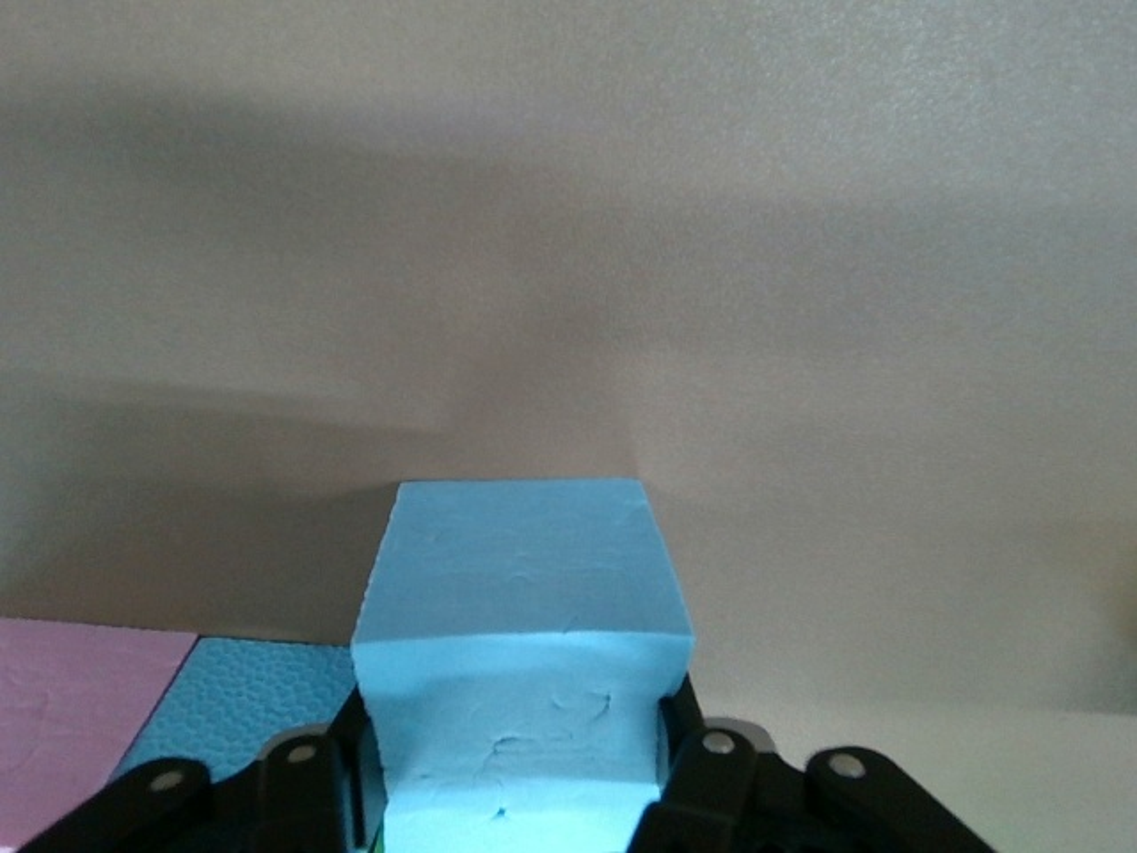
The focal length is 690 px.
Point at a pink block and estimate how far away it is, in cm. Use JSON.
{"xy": [80, 685], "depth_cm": 17.5}
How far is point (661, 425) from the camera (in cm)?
16.7
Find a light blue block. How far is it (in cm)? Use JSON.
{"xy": [523, 638], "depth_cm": 12.3}
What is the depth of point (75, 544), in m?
0.178
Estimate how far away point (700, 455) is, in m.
0.171
